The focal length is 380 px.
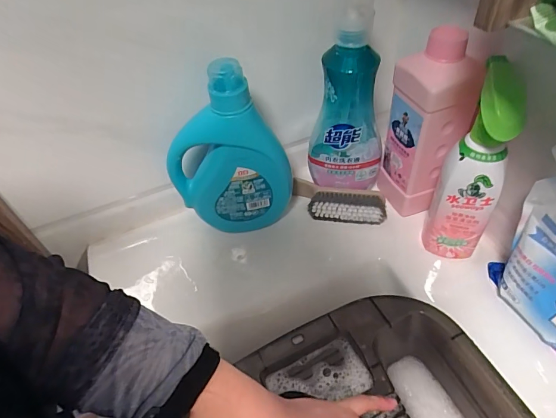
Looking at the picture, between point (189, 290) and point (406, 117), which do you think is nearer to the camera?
point (406, 117)

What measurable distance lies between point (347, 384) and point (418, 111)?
314 millimetres

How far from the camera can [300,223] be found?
588 mm

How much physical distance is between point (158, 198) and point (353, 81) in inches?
12.35

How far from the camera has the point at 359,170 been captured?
20.56 inches

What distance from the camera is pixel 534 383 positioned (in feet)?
1.262

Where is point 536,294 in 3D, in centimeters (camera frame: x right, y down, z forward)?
(26.8, 8.8, 38.7)

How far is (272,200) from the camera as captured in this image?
50.5 cm

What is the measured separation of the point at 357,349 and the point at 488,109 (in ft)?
0.937

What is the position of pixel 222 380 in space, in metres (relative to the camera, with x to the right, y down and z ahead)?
(-0.045, 0.139, 0.310)

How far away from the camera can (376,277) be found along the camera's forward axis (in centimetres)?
48.5

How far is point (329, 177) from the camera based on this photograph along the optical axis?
53.6 cm

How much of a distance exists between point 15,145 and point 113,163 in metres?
0.106

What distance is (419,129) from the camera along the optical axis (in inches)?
17.11

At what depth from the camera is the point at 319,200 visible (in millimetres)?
527

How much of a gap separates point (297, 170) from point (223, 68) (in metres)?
0.274

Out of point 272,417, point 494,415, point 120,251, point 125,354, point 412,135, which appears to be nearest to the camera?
point 125,354

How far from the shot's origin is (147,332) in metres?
0.293

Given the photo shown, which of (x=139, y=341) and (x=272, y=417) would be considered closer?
(x=139, y=341)

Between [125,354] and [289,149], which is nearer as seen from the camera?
[125,354]

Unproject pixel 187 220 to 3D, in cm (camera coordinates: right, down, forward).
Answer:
(-13.8, 1.8, 58.1)

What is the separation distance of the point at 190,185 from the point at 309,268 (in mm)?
235

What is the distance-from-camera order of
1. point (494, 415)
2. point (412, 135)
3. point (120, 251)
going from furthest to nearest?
point (120, 251), point (412, 135), point (494, 415)
